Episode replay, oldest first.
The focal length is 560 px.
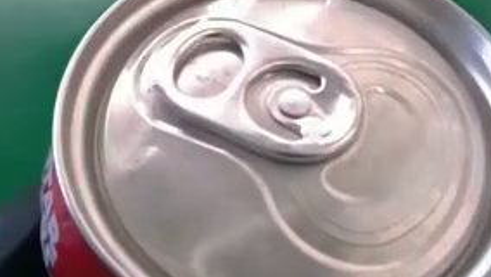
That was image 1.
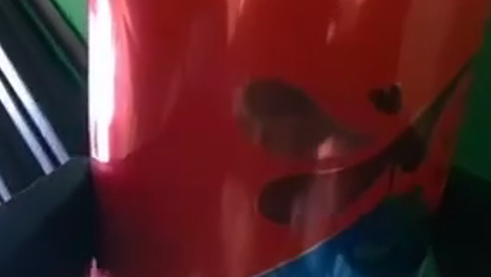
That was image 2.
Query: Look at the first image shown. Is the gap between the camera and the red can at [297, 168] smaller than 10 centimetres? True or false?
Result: true
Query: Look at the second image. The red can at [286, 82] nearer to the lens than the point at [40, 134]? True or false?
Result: true
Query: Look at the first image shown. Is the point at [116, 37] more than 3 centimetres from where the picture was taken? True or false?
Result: true
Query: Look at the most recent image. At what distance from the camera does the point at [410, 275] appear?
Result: It's roughly 9.0 centimetres from the lens.
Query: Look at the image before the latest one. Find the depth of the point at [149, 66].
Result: Looks like 6.6 centimetres.
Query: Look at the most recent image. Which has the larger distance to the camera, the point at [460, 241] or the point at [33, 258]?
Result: the point at [460, 241]
